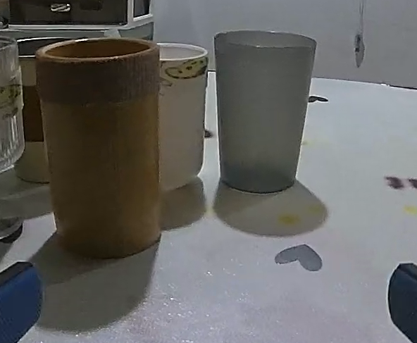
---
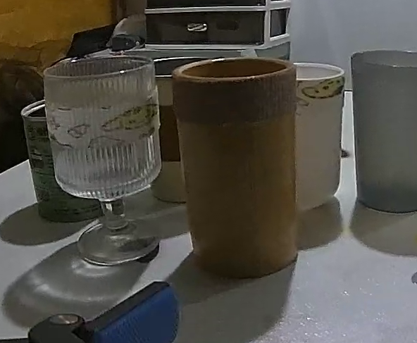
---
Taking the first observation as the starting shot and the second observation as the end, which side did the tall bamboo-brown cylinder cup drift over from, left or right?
Left
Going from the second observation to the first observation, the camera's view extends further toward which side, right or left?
Right
